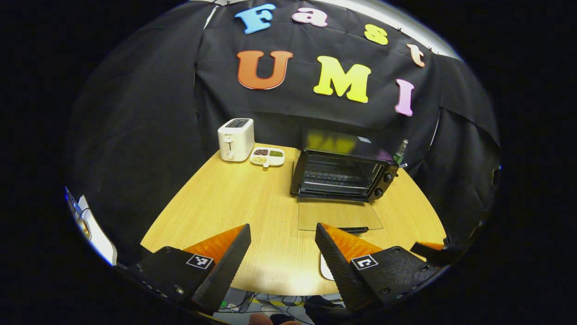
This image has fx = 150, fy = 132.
Prompt: quick check: the spot at (348, 212) or the spot at (260, 130) closer to cam?
Response: the spot at (348, 212)

Prompt: How much extra distance from the camera does the spot at (313, 106) have compared with the spot at (328, 199) (centimetres)?
Response: about 34.6 cm

Prompt: How far into the scene is the spot at (201, 71), counting from the camera (centimetres)?
Response: about 61.1 cm

Prompt: What's the depth to the spot at (166, 193) (centimetres)?
Response: about 61.7 cm

Prompt: If I'm looking through this camera, how far away is the spot at (282, 68) (centimetres)?
Response: about 69.8 cm

Prompt: Please determine how far apart the spot at (201, 71) and the spot at (313, 106) are. Give it in centimetres.
Response: about 75.3 cm

